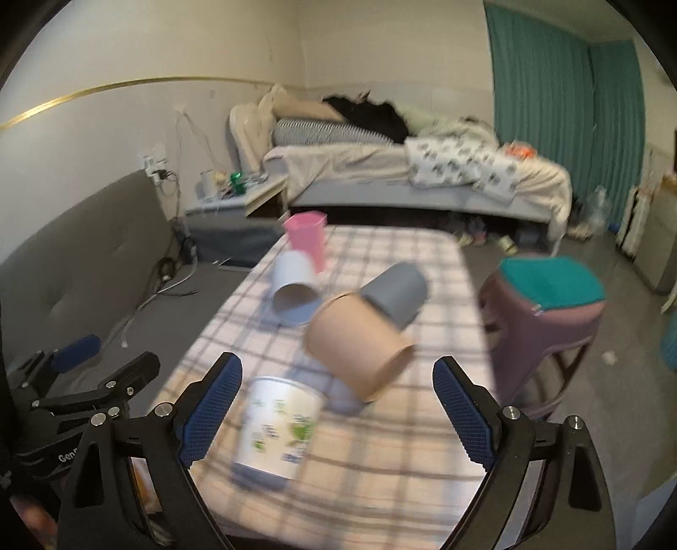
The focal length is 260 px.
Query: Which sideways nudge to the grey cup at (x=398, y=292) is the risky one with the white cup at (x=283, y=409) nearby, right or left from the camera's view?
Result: left
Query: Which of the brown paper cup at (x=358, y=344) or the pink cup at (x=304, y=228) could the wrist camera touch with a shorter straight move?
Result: the brown paper cup
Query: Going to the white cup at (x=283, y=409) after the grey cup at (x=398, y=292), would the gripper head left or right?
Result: left
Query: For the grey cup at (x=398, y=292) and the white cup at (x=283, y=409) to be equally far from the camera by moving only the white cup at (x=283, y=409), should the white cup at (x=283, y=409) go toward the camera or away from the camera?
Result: away from the camera
